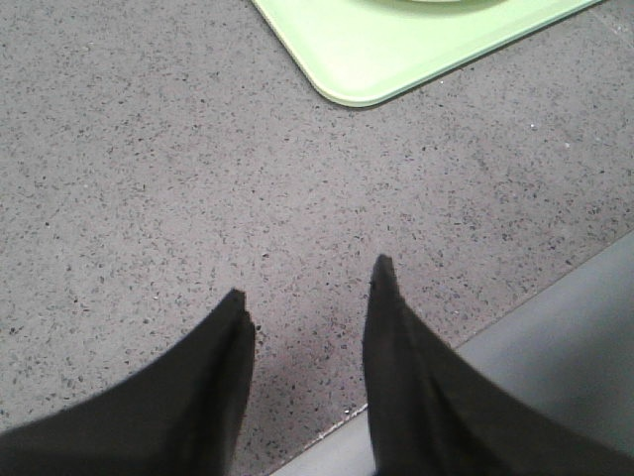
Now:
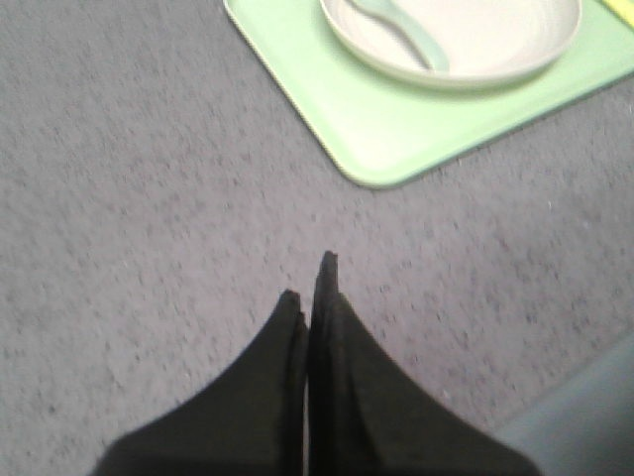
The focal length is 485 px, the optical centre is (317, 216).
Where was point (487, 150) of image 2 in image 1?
[470, 69]
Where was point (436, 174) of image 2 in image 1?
[416, 93]
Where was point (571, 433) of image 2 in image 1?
[543, 347]
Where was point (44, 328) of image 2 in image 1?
[1, 251]
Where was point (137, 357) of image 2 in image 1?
[101, 278]
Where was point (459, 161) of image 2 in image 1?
[440, 80]
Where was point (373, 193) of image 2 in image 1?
[351, 113]
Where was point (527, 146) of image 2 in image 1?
[511, 65]
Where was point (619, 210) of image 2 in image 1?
[602, 130]
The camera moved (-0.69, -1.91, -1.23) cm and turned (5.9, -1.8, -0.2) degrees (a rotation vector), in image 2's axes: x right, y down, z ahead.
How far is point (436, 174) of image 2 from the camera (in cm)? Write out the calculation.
Same point in image 1: (416, 93)
Lens distortion: small
Without the rotation = (416, 93) rotated by (-5.9, 1.8, 0.2) degrees = (430, 145)
Parallax in y = 145 - 174 = -29 px
Pixels from centre = 145 - 216 = -71 px
Depth = (focal length · move down - pixels from centre · move ahead) / parallax = (485 · (-1.91) - (-71) · (-1.23)) / (-29) = (-926.35 - 87.33) / (-29) = -1013.68 / (-29) = 35.0 cm
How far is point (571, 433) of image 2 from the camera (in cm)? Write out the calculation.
Same point in image 1: (543, 347)
Lens distortion: small
Without the rotation = (543, 347) rotated by (-5.9, 1.8, 0.2) degrees = (570, 406)
Parallax in y = 406 - 433 = -27 px
Pixels from centre = 406 - 216 = 190 px
Depth = (focal length · move down - pixels from centre · move ahead) / parallax = (485 · (-1.91) - 190 · (-1.23)) / (-27) = (-926.35 - (-233.7)) / (-27) = -692.65 / (-27) = 25.7 cm
